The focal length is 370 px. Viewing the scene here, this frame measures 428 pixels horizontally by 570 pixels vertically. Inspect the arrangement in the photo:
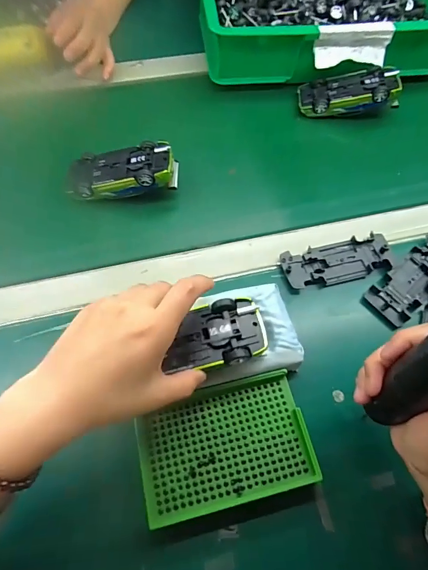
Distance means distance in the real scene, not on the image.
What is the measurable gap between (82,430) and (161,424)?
102 millimetres

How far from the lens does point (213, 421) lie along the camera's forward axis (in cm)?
31.6

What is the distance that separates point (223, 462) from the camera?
0.989 ft

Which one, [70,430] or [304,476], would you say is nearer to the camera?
[70,430]

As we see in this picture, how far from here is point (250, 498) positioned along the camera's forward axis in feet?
0.952

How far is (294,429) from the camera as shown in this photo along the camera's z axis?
0.315m

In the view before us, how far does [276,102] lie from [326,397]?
0.415 m

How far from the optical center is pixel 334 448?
0.322 metres

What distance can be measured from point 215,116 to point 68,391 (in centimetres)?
44.8

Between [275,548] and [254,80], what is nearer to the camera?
[275,548]

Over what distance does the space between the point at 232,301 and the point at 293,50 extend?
0.394 meters

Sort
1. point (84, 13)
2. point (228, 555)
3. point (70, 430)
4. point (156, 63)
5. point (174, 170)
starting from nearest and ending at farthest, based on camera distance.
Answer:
point (70, 430)
point (228, 555)
point (174, 170)
point (84, 13)
point (156, 63)

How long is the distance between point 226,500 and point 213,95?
50.6cm

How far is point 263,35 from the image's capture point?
48.0 centimetres

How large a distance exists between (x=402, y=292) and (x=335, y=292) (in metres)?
0.067

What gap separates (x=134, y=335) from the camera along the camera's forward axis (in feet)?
0.763

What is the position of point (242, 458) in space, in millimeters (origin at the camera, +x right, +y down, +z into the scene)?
(23, 144, 304)

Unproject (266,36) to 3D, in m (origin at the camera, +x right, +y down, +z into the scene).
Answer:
(0.068, -0.326, 0.482)

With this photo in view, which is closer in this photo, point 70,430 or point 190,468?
point 70,430

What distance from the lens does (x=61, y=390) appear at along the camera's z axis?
0.218 metres

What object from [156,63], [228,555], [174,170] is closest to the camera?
[228,555]

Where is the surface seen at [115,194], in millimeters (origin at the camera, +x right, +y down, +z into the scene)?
(-113, -104, 422)

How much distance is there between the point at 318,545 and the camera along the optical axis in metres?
0.286
